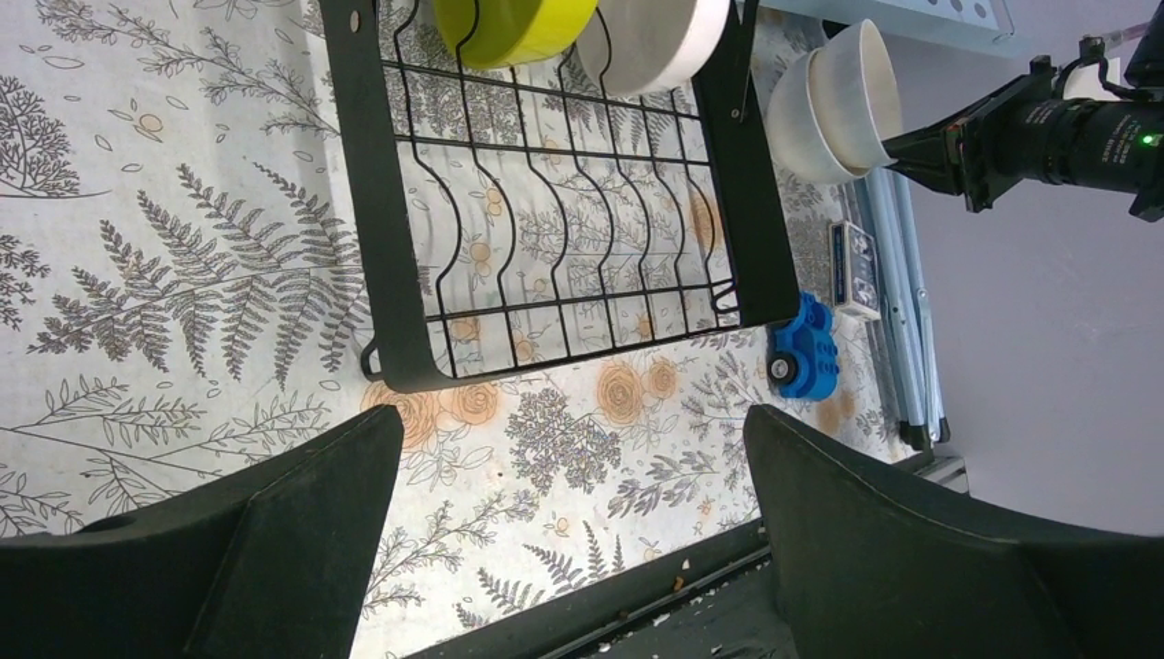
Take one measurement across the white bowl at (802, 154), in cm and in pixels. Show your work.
True span ≈ 10.1 cm
Opposite edges: (783, 72), (826, 183)
Span in the image = √((826 - 783)² + (183 - 72)²) = 119 px
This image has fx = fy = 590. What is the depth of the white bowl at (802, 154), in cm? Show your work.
Distance = focal length · true span / span in the image = 590 · 10.1 / 119 = 50.1 cm
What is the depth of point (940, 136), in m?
0.46
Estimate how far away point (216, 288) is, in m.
0.24
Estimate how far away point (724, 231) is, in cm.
44.2
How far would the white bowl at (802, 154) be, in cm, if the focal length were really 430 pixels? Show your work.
Distance = focal length · true span / span in the image = 430 · 10.1 / 119 = 36.5 cm
